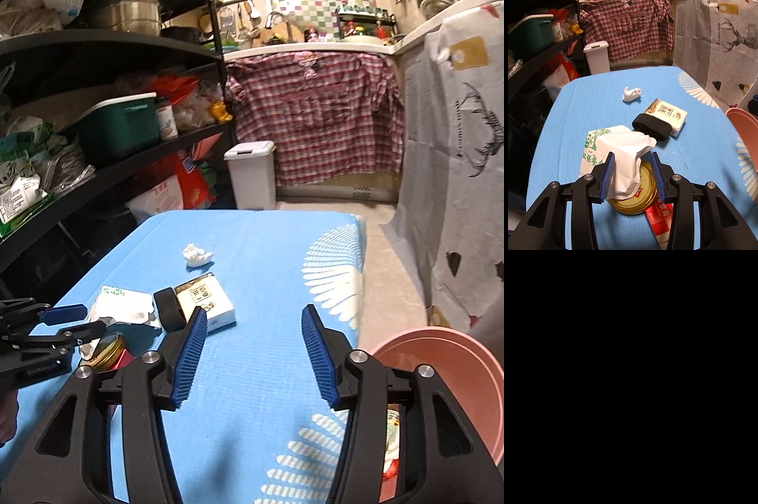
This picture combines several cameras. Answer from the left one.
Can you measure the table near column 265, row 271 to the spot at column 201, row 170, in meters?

Approx. 0.810 meters

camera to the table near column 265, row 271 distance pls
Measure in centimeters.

Approx. 32.9 centimeters

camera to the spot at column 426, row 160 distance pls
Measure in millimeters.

Approx. 565 millimeters

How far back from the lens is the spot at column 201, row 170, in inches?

Approx. 39.2 inches

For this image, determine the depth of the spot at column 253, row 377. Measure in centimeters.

Approx. 20.2 centimeters

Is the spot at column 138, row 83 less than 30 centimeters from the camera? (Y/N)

N

